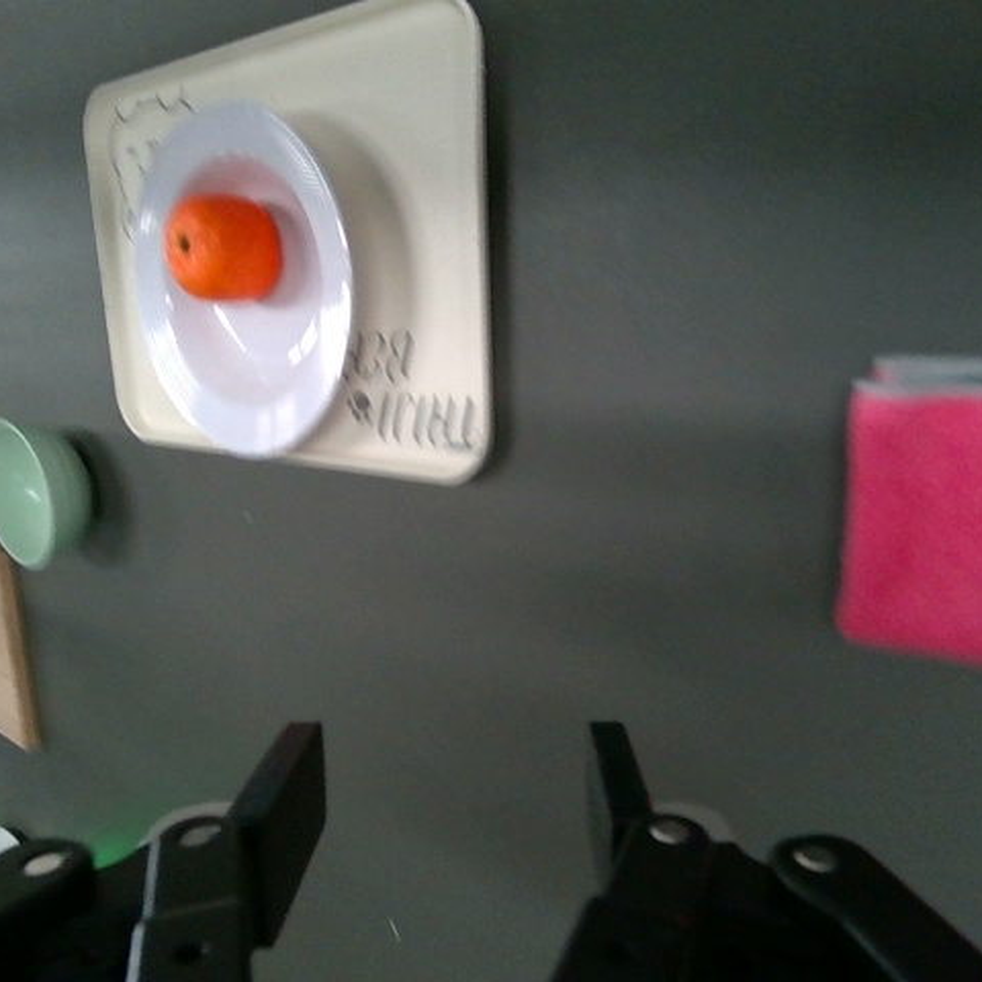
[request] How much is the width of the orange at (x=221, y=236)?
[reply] 0.070 m
